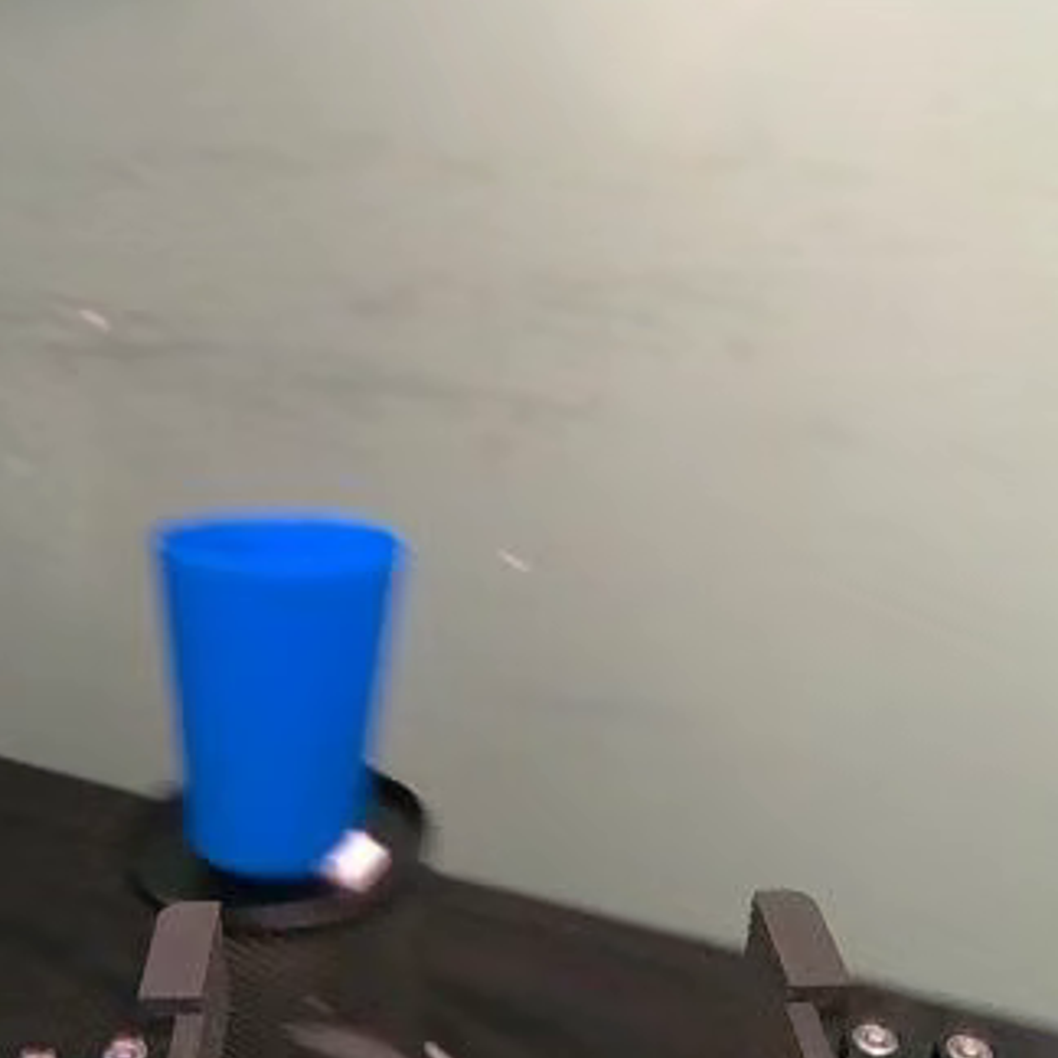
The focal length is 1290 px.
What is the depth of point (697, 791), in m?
0.783
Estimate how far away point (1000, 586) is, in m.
0.677
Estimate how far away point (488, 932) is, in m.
0.477
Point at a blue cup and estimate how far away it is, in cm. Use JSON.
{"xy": [279, 684], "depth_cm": 29.3}
